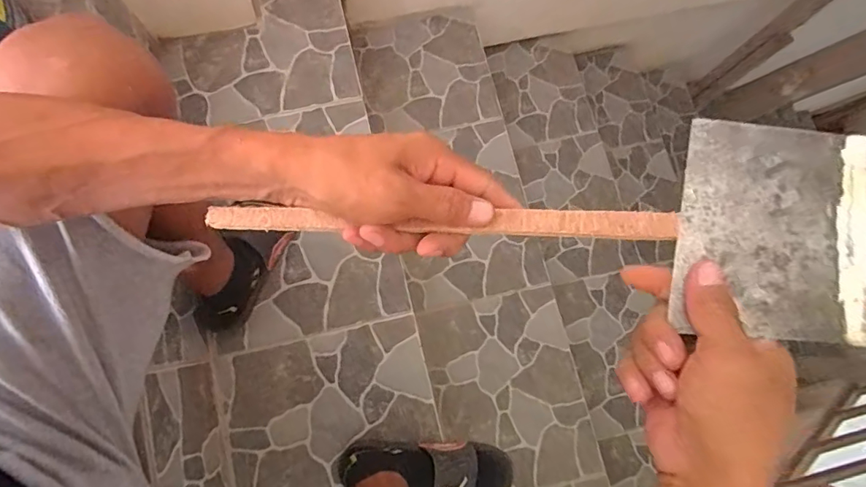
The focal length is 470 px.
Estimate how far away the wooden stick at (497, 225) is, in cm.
29.3
